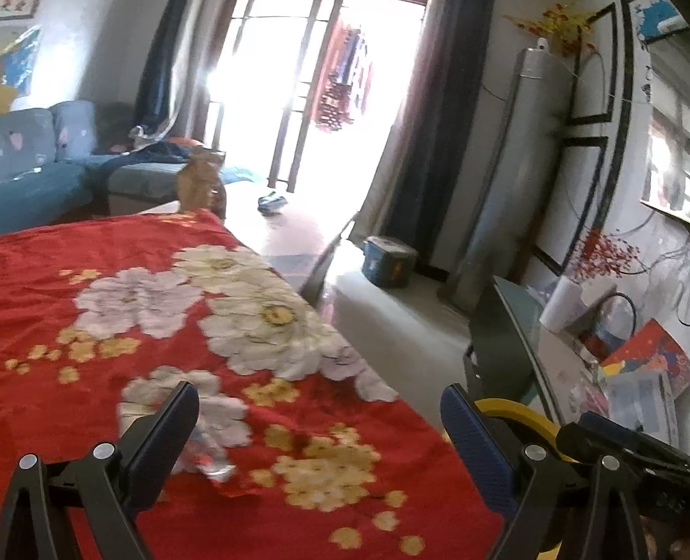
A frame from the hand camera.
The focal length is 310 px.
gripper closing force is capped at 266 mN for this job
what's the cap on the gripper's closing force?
266 mN
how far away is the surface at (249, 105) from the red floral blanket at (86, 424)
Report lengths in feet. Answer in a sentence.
From the red floral blanket at (86, 424) to the surface at (249, 105) it is 8.9 feet.
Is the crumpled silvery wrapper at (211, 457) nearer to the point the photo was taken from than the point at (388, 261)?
Yep.
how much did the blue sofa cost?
can't tell from the photo
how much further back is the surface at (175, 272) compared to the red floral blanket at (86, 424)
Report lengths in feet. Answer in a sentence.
The camera's distance to the surface at (175, 272) is greater than its distance to the red floral blanket at (86, 424) by 0.7 feet.
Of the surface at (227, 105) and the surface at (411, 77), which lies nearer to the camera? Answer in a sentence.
Comparing how far the surface at (227, 105) and the surface at (411, 77) are from the camera, the nearer is the surface at (411, 77).
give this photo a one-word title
indoors
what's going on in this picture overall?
a gripper is held over a red cloth with big flowers on it, in a room with a blue sofa, dark curtains and a bright doorway.
